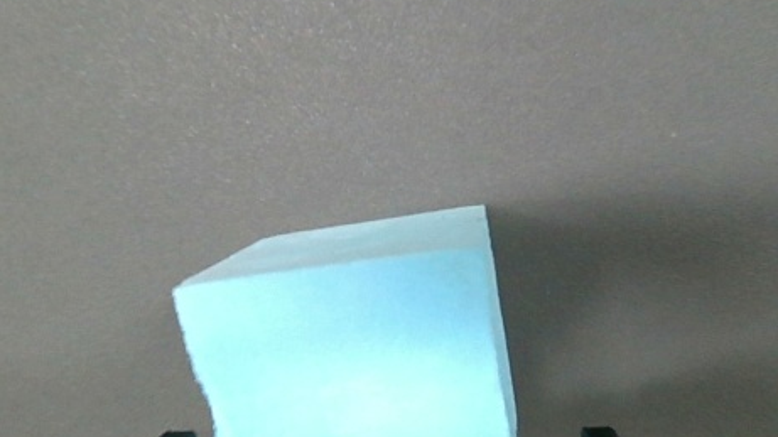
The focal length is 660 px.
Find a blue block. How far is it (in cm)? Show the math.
Pixel: (348, 348)
Edge pixels: (213, 412), (509, 368)
Size in pixels = √((509 − 213)² + (412 − 368)²) = 299 px
True size ≈ 5.5 cm
Distance from the camera = focal length × true size ÷ size in pixels = 660 × 5.5 ÷ 299 = 12.1 cm
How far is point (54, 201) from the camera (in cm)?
18.2
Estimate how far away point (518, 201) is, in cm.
17.4
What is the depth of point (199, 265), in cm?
18.2
